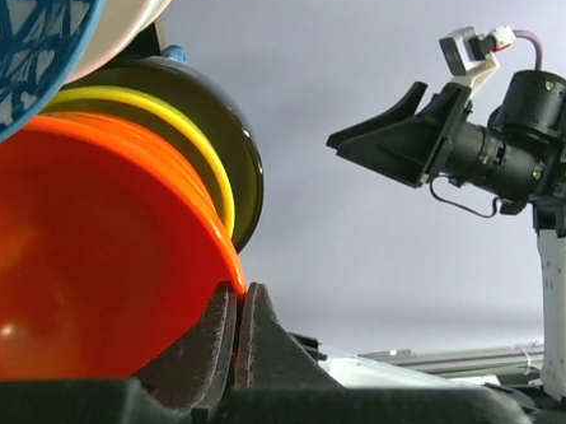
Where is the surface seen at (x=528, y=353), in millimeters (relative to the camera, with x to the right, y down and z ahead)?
(430, 248, 872)

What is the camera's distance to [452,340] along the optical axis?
2.898ft

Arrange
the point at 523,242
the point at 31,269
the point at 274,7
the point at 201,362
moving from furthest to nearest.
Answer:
the point at 523,242
the point at 274,7
the point at 31,269
the point at 201,362

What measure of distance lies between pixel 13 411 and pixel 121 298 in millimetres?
143

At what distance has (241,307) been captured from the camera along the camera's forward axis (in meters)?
0.13

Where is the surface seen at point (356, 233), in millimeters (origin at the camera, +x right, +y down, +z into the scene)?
(117, 35, 801)

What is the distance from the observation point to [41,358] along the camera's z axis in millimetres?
164

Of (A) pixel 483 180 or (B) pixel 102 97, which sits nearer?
(B) pixel 102 97

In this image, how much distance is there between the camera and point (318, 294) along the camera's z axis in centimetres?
84.6

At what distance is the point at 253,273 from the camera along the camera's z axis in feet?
2.72

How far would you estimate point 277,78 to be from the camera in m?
0.70

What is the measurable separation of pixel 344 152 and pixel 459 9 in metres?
0.34

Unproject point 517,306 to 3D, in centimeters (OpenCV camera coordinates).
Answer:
(40.0, 16.1, 85.6)

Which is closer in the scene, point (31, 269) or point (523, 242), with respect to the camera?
point (31, 269)

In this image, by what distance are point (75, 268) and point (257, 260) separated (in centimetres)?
65.8

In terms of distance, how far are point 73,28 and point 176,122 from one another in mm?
105

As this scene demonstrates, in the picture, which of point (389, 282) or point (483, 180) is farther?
point (389, 282)

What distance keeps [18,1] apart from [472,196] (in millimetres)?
751

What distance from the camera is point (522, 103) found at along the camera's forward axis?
51.0 cm

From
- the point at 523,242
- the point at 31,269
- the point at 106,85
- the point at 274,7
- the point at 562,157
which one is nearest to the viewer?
the point at 31,269

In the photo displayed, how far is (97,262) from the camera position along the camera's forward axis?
0.543ft

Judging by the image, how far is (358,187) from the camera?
76.9 centimetres

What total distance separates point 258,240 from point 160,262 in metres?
0.65
